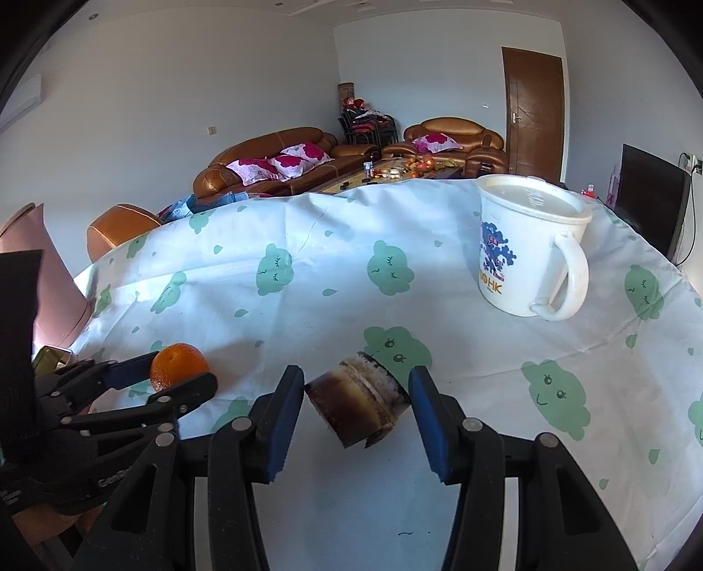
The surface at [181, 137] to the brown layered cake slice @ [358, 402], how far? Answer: Around 2.92m
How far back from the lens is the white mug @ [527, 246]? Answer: Around 0.15m
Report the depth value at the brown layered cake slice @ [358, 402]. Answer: Around 0.10m
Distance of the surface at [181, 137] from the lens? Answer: Around 1.84m
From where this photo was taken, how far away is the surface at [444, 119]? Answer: Around 2.88m
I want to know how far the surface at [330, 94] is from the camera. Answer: Around 3.30m
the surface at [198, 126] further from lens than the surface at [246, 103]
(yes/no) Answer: No
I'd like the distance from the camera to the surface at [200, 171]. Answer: Around 2.16m
